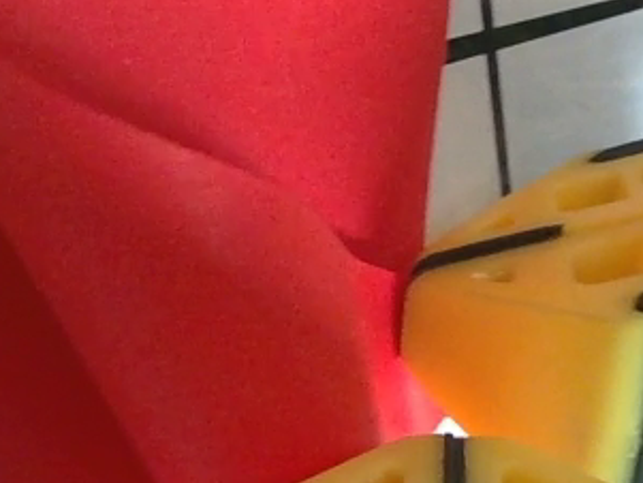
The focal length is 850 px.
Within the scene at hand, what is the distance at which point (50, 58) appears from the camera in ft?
0.291

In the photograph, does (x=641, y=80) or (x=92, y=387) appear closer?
(x=92, y=387)

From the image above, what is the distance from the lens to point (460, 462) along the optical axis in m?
0.084

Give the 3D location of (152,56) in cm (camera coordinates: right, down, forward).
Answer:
(-1.9, -2.1, 9.7)

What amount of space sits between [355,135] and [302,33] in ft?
0.057

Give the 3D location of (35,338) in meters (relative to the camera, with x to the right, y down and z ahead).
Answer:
(-0.029, 0.010, 0.092)

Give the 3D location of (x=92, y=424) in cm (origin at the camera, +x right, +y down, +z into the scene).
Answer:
(-2.4, 2.0, 9.8)

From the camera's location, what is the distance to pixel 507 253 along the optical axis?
115 mm

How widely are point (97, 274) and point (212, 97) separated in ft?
0.084

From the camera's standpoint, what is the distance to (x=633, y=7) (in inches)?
7.39

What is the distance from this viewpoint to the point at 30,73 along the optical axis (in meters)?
0.088

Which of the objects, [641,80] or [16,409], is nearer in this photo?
[16,409]

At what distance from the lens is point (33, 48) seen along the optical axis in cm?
8.7

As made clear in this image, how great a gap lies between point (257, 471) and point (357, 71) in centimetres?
5.5

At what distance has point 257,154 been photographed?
0.109 metres

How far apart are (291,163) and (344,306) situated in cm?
2.0

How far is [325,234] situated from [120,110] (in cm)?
3.3

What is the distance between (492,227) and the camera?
0.123m

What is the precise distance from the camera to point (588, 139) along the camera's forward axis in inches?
6.96

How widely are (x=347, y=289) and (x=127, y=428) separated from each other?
0.034 m
